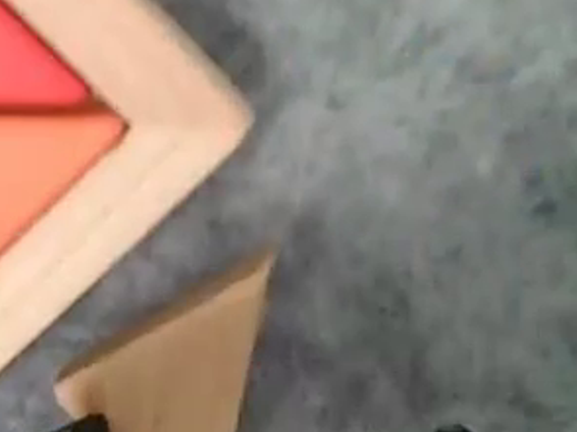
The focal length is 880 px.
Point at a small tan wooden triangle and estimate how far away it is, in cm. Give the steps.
Pixel: (167, 381)
Edges: (68, 368), (240, 405)
Apparent size = sqrt((240 - 68)^2 + (405 - 368)^2) = 176 px
True size ≈ 2.3 cm
Depth = focal length * true size / apparent size = 880 * 2.3 / 176 = 11.5 cm
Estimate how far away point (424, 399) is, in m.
0.120
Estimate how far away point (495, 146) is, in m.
0.104
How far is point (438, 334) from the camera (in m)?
0.115
